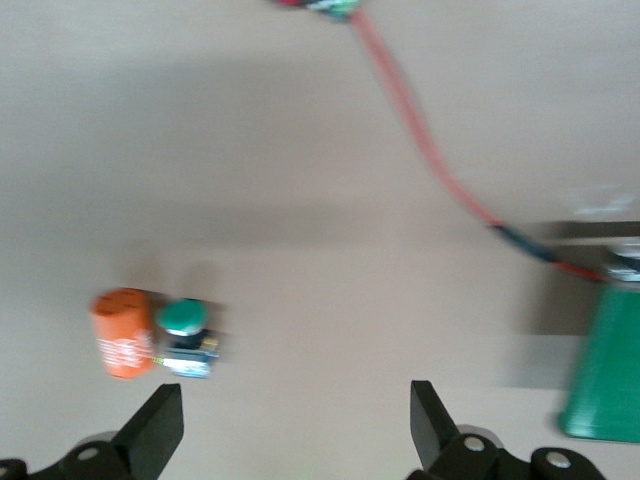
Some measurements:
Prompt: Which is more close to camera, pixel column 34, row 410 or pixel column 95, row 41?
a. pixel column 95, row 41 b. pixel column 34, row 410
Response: a.

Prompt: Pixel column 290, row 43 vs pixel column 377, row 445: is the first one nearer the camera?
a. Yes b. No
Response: a.

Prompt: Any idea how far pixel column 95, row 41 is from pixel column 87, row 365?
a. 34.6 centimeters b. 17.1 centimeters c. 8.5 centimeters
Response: a.

